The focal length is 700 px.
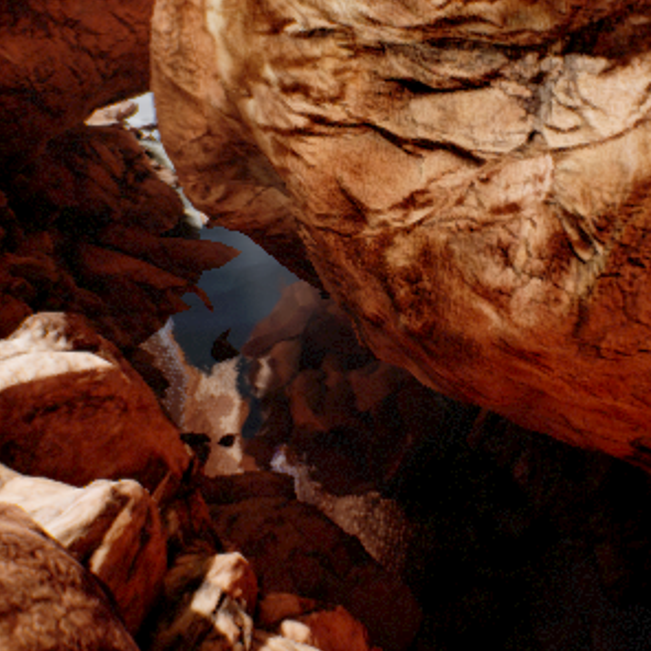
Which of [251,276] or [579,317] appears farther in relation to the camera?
[251,276]

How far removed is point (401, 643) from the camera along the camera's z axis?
22555 millimetres

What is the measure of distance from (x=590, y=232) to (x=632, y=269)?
1.12 meters

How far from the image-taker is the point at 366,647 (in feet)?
49.4

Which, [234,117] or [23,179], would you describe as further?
[23,179]

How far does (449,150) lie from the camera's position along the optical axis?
15.4 metres

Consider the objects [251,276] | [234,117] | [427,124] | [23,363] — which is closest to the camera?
[23,363]

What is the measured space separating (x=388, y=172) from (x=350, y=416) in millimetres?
22364

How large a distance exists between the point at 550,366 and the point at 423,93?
687cm

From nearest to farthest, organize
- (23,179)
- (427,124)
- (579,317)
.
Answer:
(579,317)
(427,124)
(23,179)

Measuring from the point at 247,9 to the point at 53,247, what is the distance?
29421mm

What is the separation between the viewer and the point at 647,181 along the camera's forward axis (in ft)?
42.7

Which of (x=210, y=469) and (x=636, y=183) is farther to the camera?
(x=210, y=469)

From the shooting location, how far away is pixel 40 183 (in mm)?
43487

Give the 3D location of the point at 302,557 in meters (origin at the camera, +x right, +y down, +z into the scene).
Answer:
(-0.53, 6.95, 23.01)

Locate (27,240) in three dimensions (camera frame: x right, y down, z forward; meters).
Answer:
(-16.51, -5.11, 42.17)

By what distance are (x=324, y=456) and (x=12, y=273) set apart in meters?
16.9

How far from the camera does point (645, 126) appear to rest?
13192mm

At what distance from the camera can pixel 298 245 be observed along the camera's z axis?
24.4 m

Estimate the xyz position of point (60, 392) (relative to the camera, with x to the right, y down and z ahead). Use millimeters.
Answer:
(-4219, 985, 12434)

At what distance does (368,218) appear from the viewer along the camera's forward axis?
1688 centimetres

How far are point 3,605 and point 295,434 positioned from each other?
1231 inches

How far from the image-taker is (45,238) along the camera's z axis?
42.9 metres
